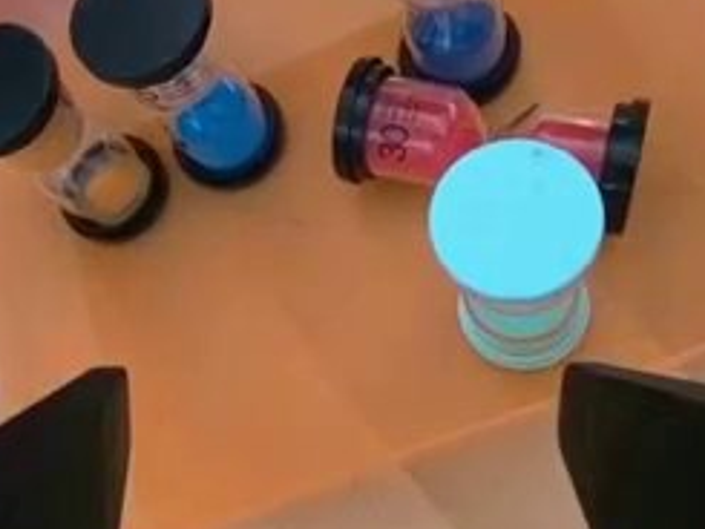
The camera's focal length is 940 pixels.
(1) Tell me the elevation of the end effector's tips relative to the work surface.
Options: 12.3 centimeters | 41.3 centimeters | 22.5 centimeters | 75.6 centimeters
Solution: 22.5 centimeters
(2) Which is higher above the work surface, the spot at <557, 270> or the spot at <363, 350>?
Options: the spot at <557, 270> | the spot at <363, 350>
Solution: the spot at <557, 270>
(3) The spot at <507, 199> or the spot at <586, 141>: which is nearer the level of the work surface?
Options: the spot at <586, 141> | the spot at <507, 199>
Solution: the spot at <586, 141>
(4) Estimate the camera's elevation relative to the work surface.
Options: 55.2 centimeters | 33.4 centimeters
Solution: 33.4 centimeters
